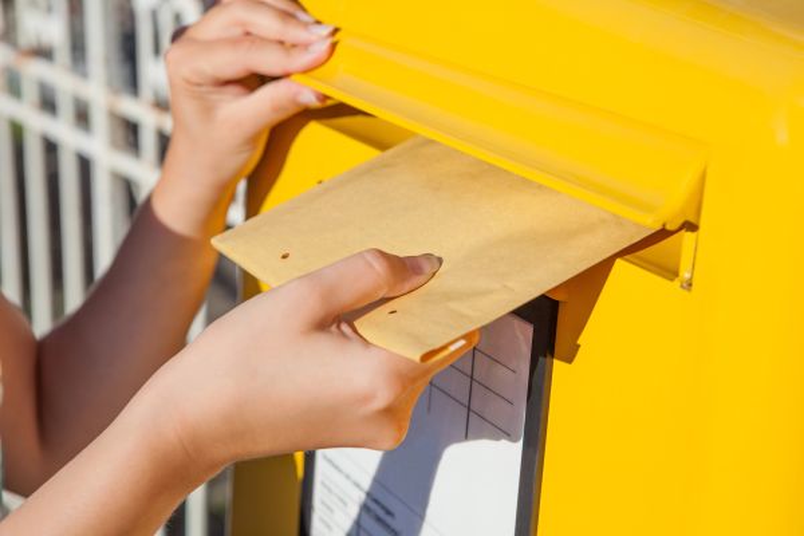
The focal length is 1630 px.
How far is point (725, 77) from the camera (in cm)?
77.0
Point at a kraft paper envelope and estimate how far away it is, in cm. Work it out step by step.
Position in the image: (434, 219)
Opposite edges: (217, 239), (639, 239)
Size in pixels = 639 - 217 = 422 px
Actual size: about 23.0 cm
Distance from the camera = focal length * actual size / size in pixels = 1630 * 23.0 / 422 = 88.8 cm
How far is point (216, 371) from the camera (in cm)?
86.7
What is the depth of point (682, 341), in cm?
80.5
